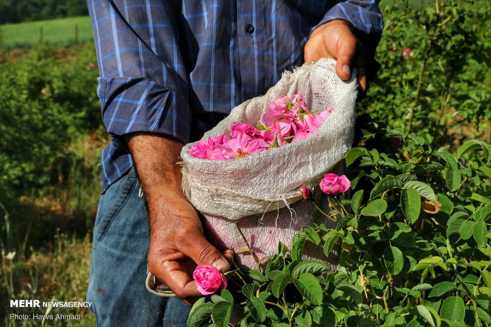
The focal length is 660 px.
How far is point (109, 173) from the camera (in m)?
1.129
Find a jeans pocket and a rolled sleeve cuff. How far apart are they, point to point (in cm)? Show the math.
Jeans pocket: at (114, 205), depth ≈ 110.6 cm
Rolled sleeve cuff: at (143, 108), depth ≈ 97.6 cm
Offset across the image ≈ 16.7 cm
Depth offset = 110.6 − 97.6 = 13.0 cm
Distance = √(offset across the image² + depth offset²) = √(16.7² + 13.0²) = 21.2 cm
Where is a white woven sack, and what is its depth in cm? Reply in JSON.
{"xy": [272, 167], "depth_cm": 83.1}
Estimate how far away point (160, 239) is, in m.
0.867
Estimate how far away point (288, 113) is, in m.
0.953
